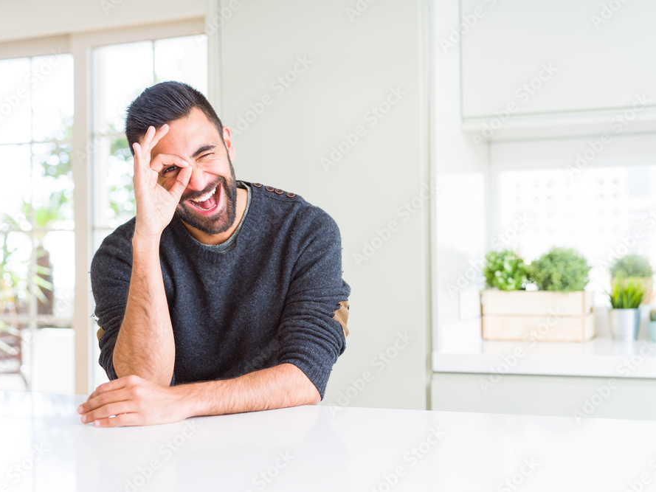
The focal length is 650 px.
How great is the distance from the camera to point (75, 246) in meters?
2.69

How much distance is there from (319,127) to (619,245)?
1.21 m

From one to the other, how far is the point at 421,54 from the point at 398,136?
0.85 feet

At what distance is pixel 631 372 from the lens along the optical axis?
5.98 ft

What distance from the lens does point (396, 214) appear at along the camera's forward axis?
78.5 inches

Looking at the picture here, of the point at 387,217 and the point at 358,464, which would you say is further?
the point at 387,217

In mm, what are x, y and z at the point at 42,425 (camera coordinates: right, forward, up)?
(-419, 949, -263)

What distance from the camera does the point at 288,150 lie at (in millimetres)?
2095

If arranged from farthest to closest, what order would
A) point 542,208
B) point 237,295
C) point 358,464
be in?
point 542,208 → point 237,295 → point 358,464

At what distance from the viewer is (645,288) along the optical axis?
7.76ft

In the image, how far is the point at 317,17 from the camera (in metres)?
2.06

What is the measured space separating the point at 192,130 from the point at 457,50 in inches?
46.8

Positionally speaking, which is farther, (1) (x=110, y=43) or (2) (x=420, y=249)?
(1) (x=110, y=43)

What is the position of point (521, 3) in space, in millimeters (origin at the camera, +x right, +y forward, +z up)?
(622, 2119, 782)

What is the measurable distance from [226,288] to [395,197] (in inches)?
31.4

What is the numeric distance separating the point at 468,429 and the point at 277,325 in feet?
1.77

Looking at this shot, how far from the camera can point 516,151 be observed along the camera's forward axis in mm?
2544

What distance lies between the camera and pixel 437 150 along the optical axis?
78.0 inches

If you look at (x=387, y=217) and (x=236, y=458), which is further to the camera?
(x=387, y=217)

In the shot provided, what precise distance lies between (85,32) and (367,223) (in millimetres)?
1526

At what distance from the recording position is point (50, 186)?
2775mm

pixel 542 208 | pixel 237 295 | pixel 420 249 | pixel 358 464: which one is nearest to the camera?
pixel 358 464

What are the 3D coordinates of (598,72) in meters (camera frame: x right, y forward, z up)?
(0.85, 2.06, 0.54)
